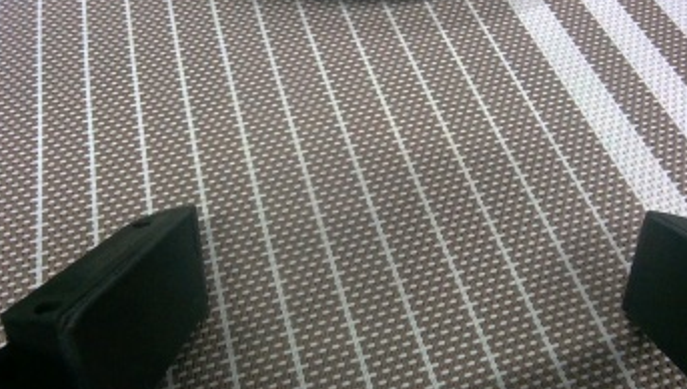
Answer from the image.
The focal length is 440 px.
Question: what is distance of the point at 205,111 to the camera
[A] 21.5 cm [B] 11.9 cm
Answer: [B]

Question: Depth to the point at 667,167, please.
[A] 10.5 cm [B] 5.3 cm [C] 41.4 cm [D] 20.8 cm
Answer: [A]

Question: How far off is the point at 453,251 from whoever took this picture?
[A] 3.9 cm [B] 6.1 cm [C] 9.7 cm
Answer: [C]

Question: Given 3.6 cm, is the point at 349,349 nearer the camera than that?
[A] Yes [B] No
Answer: [B]

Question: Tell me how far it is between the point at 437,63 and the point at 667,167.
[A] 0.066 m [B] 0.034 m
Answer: [A]

